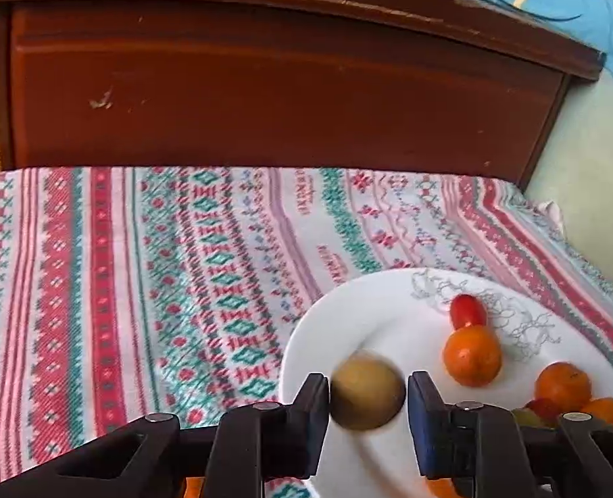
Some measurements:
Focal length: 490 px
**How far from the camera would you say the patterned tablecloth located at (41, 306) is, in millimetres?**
231 millimetres.

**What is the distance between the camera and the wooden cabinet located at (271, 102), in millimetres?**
317 millimetres.

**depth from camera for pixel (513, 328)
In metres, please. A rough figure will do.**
0.28 metres.

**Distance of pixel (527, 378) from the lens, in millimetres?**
250 millimetres.

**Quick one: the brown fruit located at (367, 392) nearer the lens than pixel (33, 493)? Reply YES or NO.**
NO.

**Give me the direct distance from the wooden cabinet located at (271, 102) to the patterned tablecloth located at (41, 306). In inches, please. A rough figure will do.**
8 inches.

